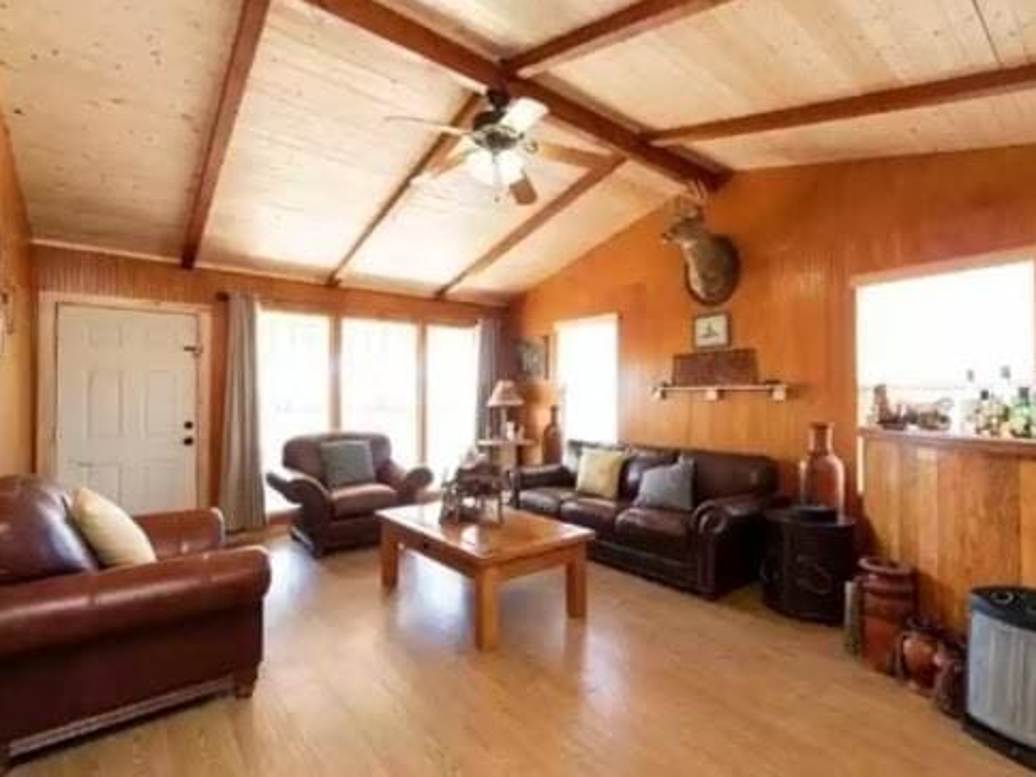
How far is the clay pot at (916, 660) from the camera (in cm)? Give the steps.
Opposite edges: (918, 622), (918, 689)
Real size ≈ 30.1 cm
Size in the image = 689 − 622 = 67 px
Focal length ≈ 590 px
Depth = focal length × real size ÷ size in the image = 590 × 30.1 ÷ 67 = 265.1 cm
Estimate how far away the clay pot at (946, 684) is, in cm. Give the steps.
Opposite edges: (950, 642), (947, 715)
Real size ≈ 30.1 cm
Size in the image = √((950 − 947)² + (715 − 642)²) = 73 px
Depth = focal length × real size ÷ size in the image = 590 × 30.1 ÷ 73 = 243.3 cm
